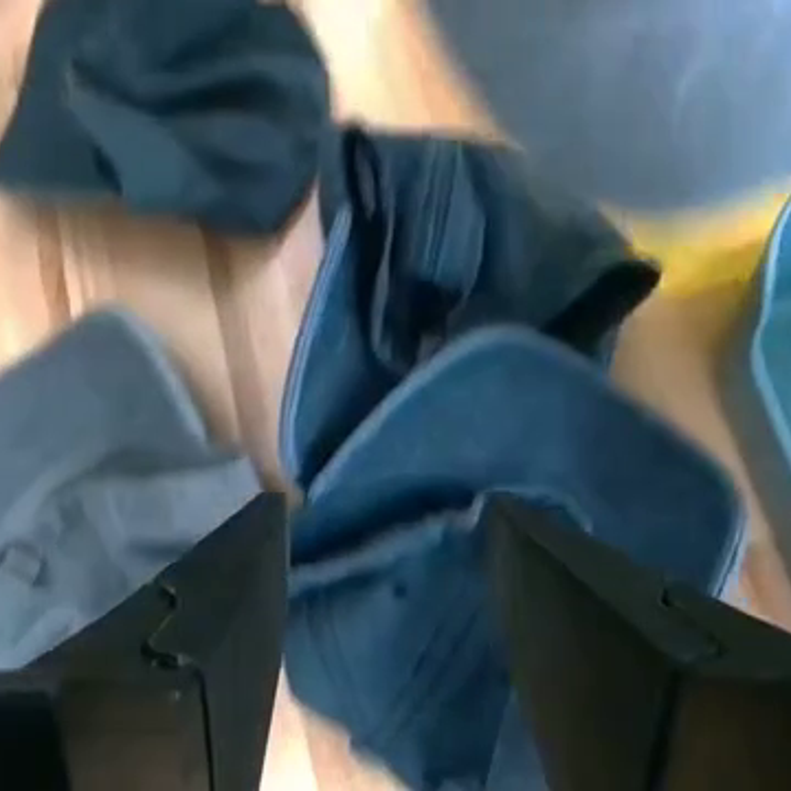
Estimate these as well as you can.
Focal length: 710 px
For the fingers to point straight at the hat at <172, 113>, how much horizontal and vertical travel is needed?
Left: 10.8 cm, up: 6.6 cm.
